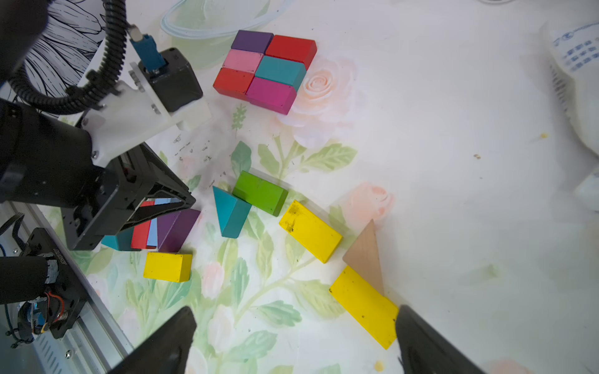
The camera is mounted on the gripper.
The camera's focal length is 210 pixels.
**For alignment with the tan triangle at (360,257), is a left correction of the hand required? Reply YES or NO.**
NO

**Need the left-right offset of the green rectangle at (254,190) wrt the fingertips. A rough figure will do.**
For the green rectangle at (254,190): 5 cm to the left.

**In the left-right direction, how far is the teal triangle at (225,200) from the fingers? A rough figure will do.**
8 cm to the left or so.

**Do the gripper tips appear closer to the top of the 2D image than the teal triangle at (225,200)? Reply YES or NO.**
NO.

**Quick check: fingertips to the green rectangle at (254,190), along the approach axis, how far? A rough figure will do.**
15 cm ahead.

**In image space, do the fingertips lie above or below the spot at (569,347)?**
In the image, the fingertips are above the spot at (569,347).

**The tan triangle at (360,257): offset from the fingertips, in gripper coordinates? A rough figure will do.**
Using the gripper's own axes, the move from the fingertips to the tan triangle at (360,257) is 5 cm to the right, 3 cm down and 7 cm forward.

